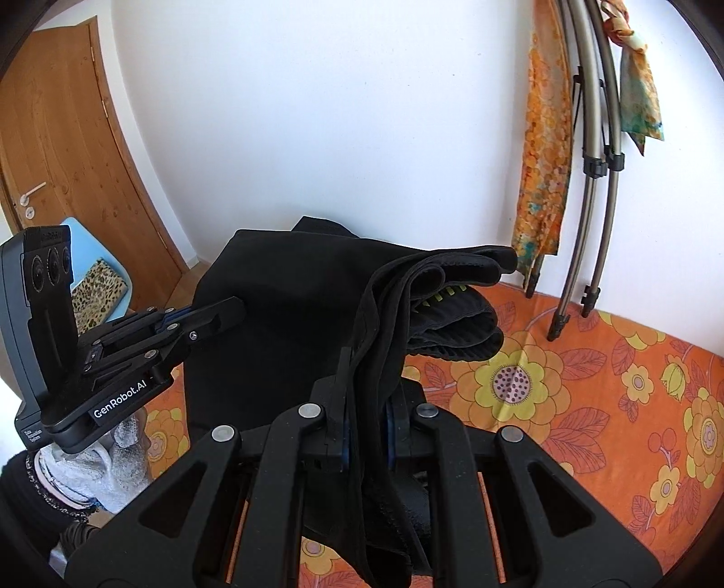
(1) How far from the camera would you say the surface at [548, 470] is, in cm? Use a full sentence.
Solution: The surface at [548, 470] has a depth from the camera of 4.9 centimetres.
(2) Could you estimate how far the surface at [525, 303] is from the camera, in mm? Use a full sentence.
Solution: The range from the camera to the surface at [525, 303] is 386 millimetres.
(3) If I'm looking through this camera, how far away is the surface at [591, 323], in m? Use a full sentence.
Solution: The estimated depth of the surface at [591, 323] from the camera is 0.323 metres.
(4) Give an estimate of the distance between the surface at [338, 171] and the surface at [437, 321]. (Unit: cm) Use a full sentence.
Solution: The real-world distance between the surface at [338, 171] and the surface at [437, 321] is approximately 44.2 centimetres.
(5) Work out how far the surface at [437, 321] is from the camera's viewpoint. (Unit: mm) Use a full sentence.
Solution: Along the camera's viewing axis, the surface at [437, 321] is 116 millimetres out.
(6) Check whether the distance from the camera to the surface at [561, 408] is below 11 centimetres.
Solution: nope
